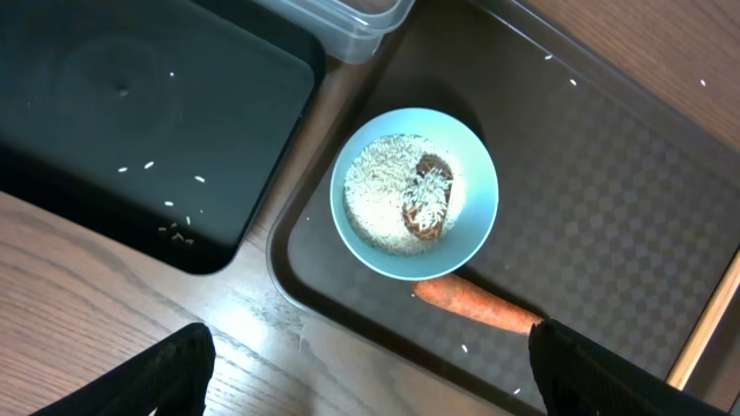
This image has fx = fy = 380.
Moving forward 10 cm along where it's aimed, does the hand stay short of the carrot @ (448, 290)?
yes

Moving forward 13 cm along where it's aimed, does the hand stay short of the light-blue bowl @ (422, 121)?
yes

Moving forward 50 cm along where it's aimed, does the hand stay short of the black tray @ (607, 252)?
no

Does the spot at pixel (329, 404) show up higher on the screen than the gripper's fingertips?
no

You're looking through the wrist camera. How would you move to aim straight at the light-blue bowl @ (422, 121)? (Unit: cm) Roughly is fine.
4 cm right, 1 cm up

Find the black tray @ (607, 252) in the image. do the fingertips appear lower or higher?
lower

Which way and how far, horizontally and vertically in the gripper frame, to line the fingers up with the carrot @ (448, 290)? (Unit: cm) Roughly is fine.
6 cm right, 11 cm down

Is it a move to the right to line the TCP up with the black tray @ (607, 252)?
yes

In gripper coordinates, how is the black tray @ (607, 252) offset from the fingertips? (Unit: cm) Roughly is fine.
21 cm right, 11 cm down, 21 cm forward

